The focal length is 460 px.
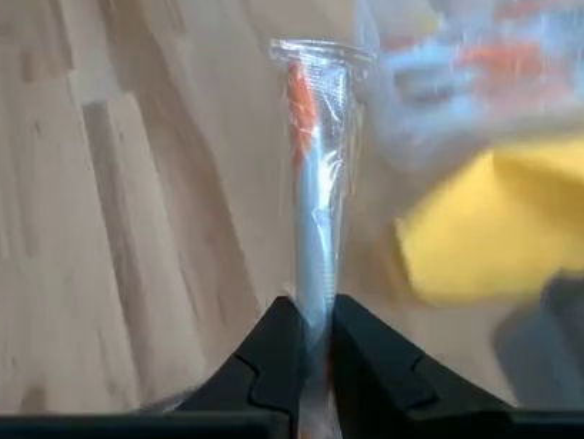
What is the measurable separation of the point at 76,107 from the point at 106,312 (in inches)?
6.85

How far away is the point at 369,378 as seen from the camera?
0.226 feet

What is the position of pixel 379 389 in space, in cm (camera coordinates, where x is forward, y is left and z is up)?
(6.5, -1.2, -2.4)

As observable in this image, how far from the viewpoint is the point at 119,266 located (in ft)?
1.025

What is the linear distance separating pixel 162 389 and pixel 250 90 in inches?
9.30

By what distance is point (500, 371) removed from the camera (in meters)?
0.289

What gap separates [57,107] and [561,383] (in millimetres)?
412

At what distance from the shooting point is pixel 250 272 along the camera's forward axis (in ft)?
1.028

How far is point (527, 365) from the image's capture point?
0.950 ft

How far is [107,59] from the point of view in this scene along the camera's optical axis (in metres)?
0.390

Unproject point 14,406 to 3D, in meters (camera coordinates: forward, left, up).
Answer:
(0.272, 0.171, -0.115)

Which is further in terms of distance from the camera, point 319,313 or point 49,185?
point 49,185

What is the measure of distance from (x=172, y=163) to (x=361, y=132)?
5.81 inches

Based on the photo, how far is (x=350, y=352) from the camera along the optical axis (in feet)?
0.255

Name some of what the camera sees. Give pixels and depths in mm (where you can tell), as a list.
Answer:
- yellow cloth (537,220): 325 mm
- clear wrapper (311,198)

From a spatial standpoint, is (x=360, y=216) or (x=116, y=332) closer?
(x=116, y=332)

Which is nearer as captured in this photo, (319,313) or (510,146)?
(319,313)

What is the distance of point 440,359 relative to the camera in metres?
0.292
